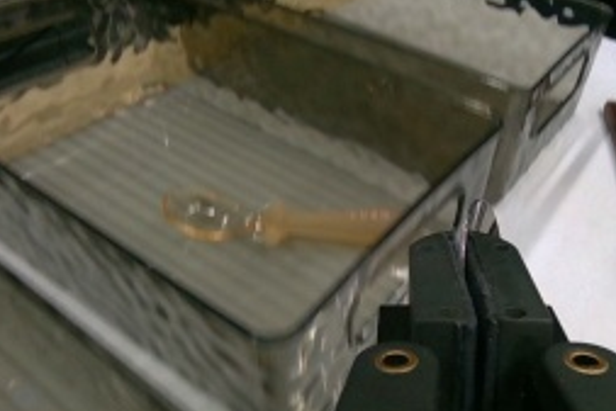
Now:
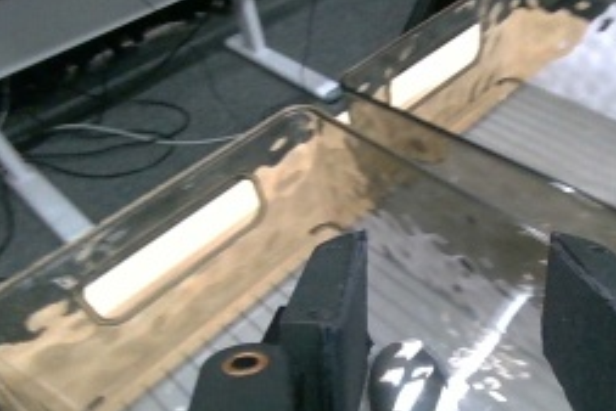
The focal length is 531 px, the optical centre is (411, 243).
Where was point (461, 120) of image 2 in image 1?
hidden
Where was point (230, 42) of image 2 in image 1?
hidden
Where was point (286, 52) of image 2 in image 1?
hidden
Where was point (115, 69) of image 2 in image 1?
out of view
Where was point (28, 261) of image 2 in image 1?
out of view
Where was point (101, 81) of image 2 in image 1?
out of view
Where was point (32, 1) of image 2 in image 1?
out of view
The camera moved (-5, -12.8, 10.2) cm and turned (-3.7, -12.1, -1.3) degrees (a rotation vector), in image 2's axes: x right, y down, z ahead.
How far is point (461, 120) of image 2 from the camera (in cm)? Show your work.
In image 1: hidden, so can't triangulate
Depth by eye ≈ 33.5 cm
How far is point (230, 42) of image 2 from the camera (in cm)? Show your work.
In image 1: hidden, so can't triangulate
Depth by eye ≈ 167.8 cm
